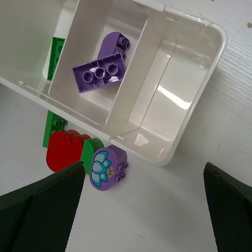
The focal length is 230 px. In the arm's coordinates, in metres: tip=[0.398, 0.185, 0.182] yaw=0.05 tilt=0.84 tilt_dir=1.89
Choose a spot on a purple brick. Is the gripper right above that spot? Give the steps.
Purple brick: at (103, 66)
Going straight down, the gripper lands at: (168, 152)
Gap right in the picture ≈ -0.089 m
Gap up in the picture ≈ 0.098 m
Picture right, in the arm's axes = (cos(yaw), sin(yaw)) = (cos(0.05), sin(0.05)) = (0.999, 0.050)
Picture up, in the arm's axes = (-sin(yaw), cos(yaw)) = (-0.050, 0.999)
Move = gap right × picture right + gap up × picture up = -0.089 × (0.999, 0.050) + 0.098 × (-0.050, 0.999) = (-0.094, 0.093) m
Goal = tip + move = (0.398, 0.185) + (-0.094, 0.093) = (0.304, 0.278) m
Distance to move = √((-0.094)² + 0.093²) = 0.132 m
Lined up (within 0.02 m)? 0.132 ≥ 0.02, so no
